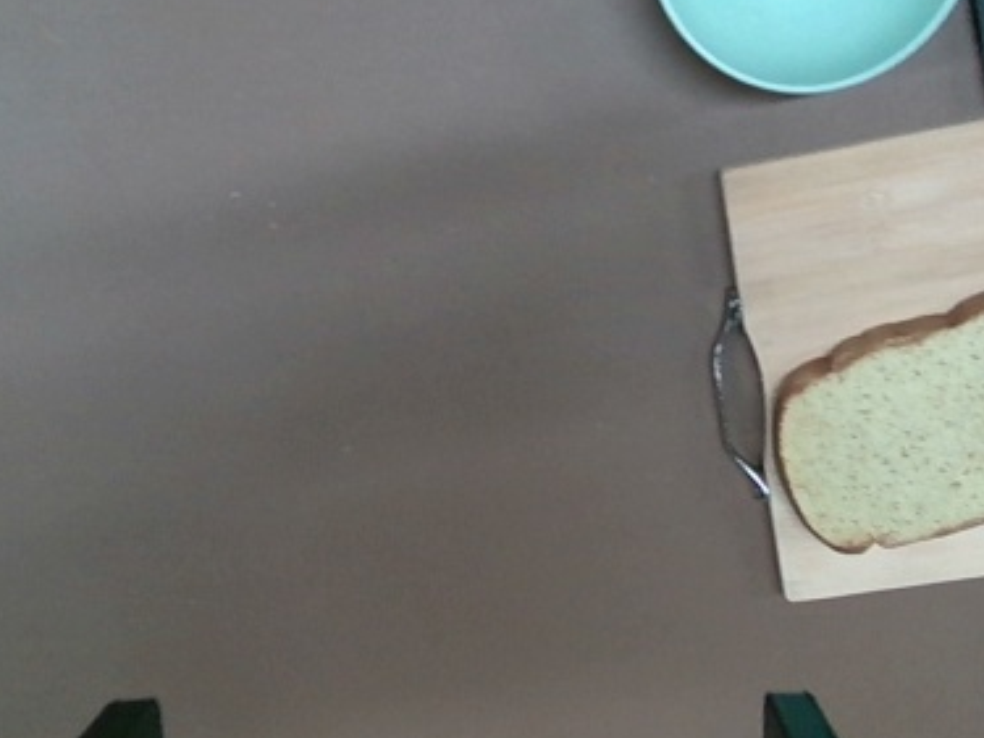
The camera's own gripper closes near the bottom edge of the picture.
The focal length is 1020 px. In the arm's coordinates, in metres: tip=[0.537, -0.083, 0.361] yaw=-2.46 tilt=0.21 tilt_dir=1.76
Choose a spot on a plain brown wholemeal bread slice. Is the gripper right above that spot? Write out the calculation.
Plain brown wholemeal bread slice: at (932, 426)
Spot straight below the gripper: (576, 246)
Error right in the picture ≈ 0.178 m
Error up in the picture ≈ -0.085 m
Picture right, in the arm's axes = (cos(yaw), sin(yaw)) = (cos(-2.46), sin(-2.46)) = (-0.777, -0.630)
Picture up, in the arm's axes = (-sin(yaw), cos(yaw)) = (0.630, -0.777)
Move = error right × picture right + error up × picture up = 0.178 × (-0.777, -0.630) + (-0.085) × (0.630, -0.777) = (-0.192, -0.046) m
Goal = tip + move = (0.537, -0.083) + (-0.192, -0.046) = (0.345, -0.129) m
Distance to move = √((-0.192)² + (-0.046)²) = 0.197 m
Lined up (within 0.02 m)? 0.197 ≥ 0.02, so no
